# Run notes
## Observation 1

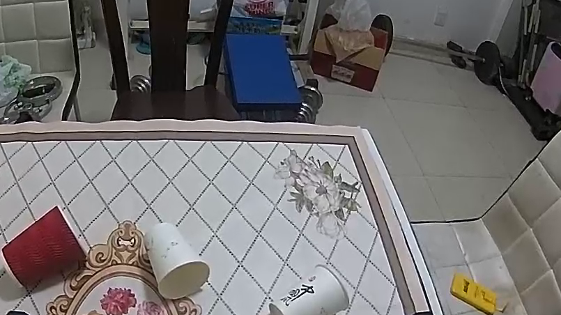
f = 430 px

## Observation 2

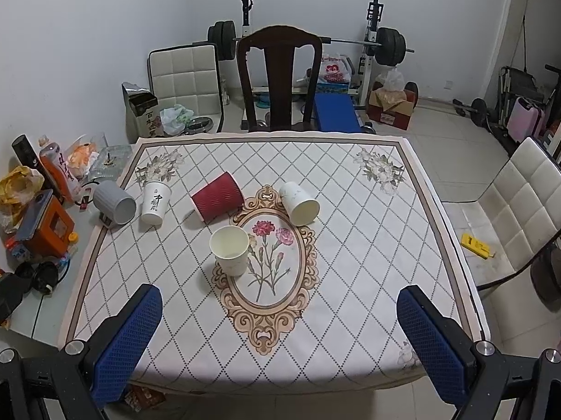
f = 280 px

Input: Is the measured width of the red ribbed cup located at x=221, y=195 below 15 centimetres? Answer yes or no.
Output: yes
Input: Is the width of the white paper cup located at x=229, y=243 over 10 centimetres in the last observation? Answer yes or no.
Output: no
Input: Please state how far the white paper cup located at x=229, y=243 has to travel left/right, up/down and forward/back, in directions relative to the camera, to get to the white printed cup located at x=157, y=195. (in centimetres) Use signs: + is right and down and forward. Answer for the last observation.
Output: [-19.2, -9.3, 10.3]
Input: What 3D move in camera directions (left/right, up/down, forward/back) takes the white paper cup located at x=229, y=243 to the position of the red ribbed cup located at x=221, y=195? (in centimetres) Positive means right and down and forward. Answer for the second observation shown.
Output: [-3.4, -9.2, 9.4]
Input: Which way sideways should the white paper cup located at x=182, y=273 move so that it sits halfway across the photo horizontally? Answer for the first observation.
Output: right
